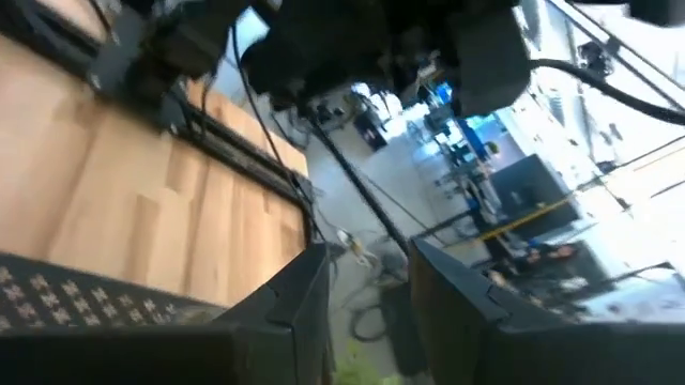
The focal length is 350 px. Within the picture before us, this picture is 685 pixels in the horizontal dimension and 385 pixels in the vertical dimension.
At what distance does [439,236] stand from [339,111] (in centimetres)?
159.4

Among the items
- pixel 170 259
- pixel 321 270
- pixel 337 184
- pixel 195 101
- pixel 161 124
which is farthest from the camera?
pixel 337 184

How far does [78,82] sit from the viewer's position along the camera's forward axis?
0.43 meters

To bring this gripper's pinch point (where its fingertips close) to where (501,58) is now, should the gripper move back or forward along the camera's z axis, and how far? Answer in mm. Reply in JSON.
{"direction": "forward", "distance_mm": 55}

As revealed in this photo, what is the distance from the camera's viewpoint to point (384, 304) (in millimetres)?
2460

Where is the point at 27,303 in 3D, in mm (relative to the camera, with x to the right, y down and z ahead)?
(-167, 58, 183)

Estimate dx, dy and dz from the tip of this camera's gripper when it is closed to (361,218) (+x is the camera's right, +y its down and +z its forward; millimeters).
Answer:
(180, 183, 2911)

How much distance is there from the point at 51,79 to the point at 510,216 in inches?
102.76

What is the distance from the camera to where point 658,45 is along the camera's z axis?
2.56 m

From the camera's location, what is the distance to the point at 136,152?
1.480 feet

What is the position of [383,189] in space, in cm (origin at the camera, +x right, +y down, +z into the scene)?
(49.0, -6.3, 382.4)

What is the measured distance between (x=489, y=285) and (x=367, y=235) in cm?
290.5

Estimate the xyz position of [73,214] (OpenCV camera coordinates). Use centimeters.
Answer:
(-27.4, 1.9, 35.2)

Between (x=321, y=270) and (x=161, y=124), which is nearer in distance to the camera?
(x=321, y=270)

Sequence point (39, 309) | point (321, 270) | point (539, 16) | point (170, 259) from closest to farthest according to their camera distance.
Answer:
point (321, 270) < point (39, 309) < point (170, 259) < point (539, 16)

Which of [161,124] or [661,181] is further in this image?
[661,181]

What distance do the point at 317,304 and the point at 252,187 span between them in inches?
22.33

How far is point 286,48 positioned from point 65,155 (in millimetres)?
336

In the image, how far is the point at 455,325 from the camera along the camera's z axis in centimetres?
7.4

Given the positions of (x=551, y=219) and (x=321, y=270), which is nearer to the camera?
(x=321, y=270)

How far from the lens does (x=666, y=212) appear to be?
3.32m

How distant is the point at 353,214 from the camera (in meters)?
2.94

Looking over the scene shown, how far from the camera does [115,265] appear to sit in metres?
0.36

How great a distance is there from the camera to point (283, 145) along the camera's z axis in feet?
2.50

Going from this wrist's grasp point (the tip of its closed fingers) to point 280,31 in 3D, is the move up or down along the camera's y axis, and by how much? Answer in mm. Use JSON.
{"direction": "up", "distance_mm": 102}

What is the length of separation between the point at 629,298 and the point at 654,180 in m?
1.21

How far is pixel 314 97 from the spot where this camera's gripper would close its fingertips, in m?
0.13
